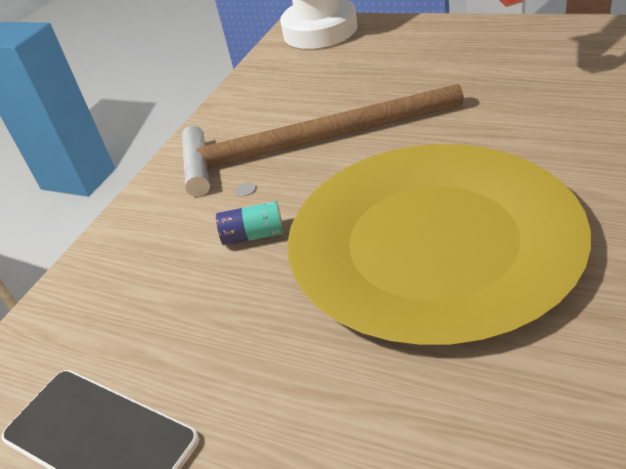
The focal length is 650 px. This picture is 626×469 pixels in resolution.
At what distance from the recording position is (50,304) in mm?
625

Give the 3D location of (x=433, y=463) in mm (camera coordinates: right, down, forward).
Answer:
(82, 155, 442)

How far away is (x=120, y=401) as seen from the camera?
514 millimetres

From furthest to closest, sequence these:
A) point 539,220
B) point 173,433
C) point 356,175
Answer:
point 356,175, point 539,220, point 173,433

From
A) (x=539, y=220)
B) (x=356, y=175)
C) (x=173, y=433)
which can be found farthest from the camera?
(x=356, y=175)

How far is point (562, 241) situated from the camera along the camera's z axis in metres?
0.56

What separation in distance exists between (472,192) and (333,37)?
39.6 cm

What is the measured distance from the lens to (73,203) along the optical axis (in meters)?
2.37

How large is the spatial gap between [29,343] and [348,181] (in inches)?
13.46

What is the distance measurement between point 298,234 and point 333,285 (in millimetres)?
76

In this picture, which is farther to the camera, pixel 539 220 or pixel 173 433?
pixel 539 220

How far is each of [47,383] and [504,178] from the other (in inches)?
18.06

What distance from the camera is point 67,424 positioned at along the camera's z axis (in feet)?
1.66

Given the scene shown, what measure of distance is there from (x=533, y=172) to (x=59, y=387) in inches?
18.55

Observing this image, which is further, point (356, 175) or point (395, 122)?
point (395, 122)

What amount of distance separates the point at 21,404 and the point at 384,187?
15.30 inches

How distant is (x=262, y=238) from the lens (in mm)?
646

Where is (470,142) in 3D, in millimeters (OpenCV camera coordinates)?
(172, -101, 710)

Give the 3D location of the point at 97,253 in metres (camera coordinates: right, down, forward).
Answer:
(-0.223, 0.020, 0.671)

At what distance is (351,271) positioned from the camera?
0.58 m

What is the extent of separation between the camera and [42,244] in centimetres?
221.3

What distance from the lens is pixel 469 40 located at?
34.79 inches
